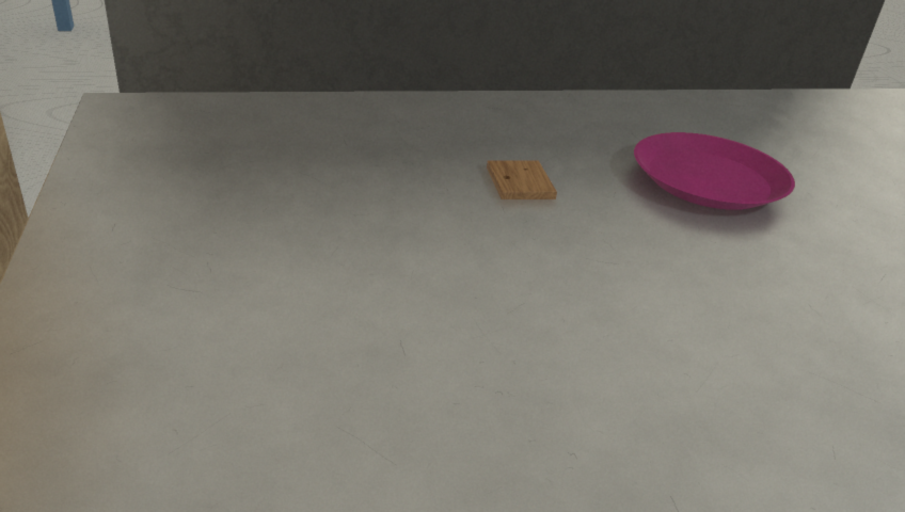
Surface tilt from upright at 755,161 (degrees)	49°
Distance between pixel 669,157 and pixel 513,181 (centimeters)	19 centimetres
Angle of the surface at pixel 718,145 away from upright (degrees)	48°
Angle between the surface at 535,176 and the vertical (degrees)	90°
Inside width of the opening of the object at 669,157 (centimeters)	15 centimetres
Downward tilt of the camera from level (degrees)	33°
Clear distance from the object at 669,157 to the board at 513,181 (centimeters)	9 centimetres
